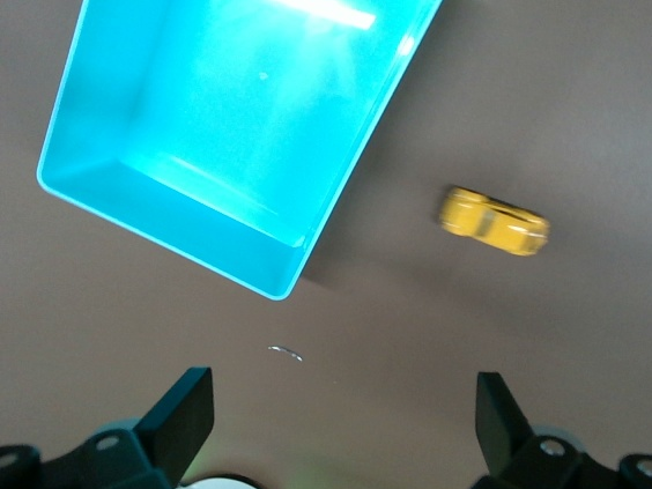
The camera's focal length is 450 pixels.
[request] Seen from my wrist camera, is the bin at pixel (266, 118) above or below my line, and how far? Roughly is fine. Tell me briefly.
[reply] 0.15 meters up.
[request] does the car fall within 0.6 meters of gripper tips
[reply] Yes.
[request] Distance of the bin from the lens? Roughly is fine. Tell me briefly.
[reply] About 0.46 meters.
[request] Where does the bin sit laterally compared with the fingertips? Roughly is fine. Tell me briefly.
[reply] Roughly 0.10 meters to the left.
